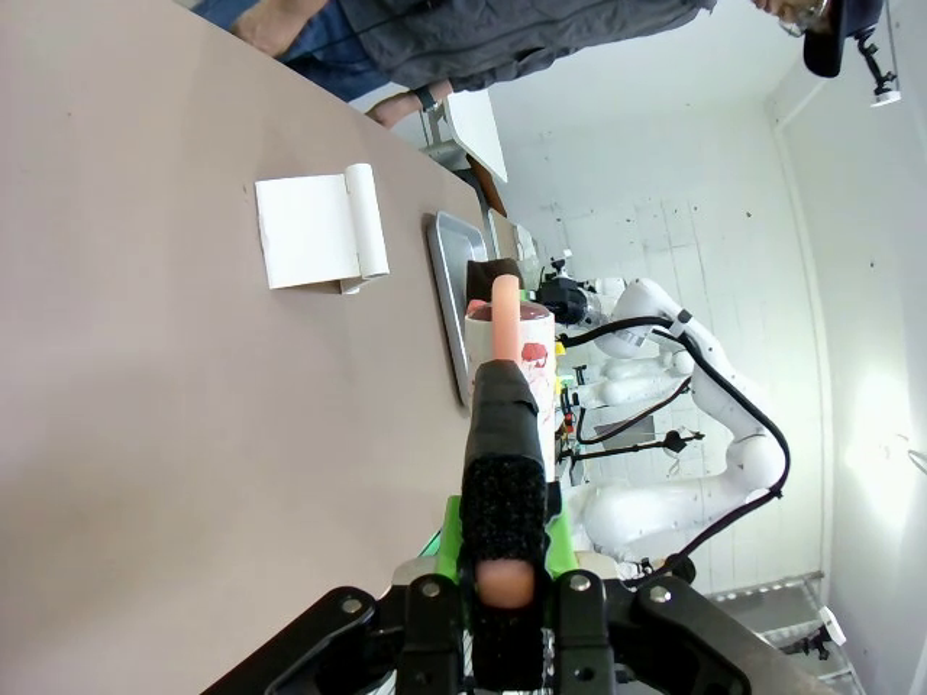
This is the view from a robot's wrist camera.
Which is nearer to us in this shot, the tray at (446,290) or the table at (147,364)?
table

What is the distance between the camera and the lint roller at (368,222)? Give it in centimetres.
46.9

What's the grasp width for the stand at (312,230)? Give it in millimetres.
111

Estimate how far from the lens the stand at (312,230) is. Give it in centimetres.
46.1

